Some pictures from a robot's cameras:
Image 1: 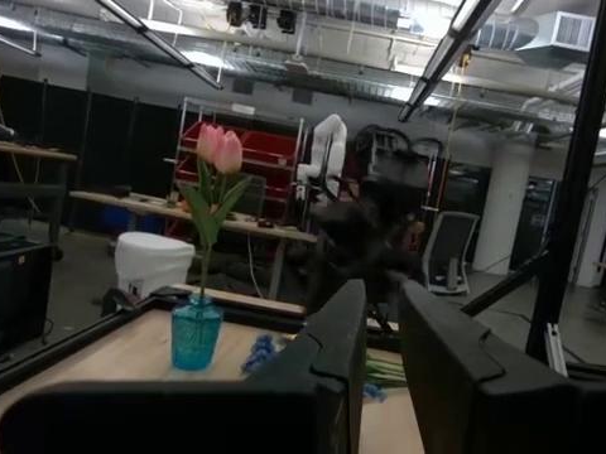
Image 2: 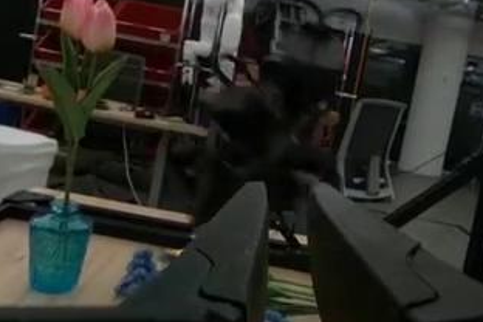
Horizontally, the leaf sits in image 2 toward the left.
